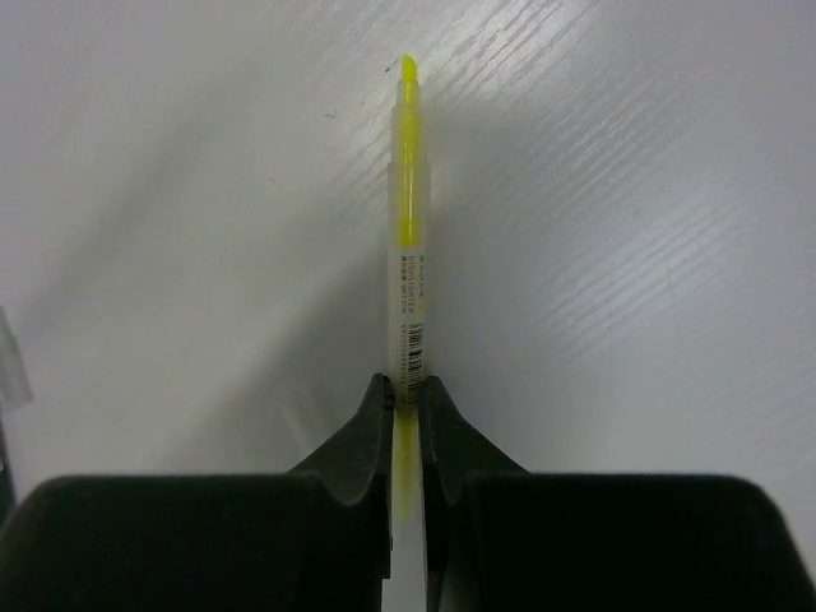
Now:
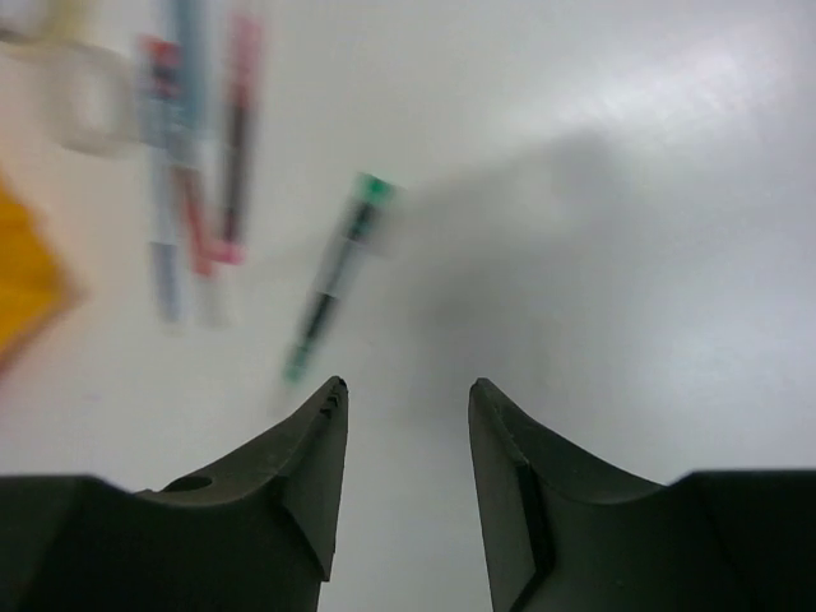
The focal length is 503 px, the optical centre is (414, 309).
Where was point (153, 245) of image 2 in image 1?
out of view
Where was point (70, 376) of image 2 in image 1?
out of view
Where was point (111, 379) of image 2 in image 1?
out of view
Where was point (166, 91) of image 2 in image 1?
out of view
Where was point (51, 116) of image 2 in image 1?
out of view
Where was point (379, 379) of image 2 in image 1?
hidden
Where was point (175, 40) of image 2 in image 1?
out of view
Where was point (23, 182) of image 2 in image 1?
out of view
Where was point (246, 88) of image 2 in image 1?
out of view
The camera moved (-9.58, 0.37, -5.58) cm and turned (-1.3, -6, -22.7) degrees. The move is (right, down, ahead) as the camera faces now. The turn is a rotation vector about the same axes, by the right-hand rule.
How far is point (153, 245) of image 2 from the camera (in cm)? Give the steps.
Match in image 1: out of view, so can't triangulate
Estimated depth ~ 26.6 cm
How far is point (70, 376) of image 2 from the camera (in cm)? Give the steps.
Match in image 1: out of view, so can't triangulate
Estimated depth ~ 31.4 cm
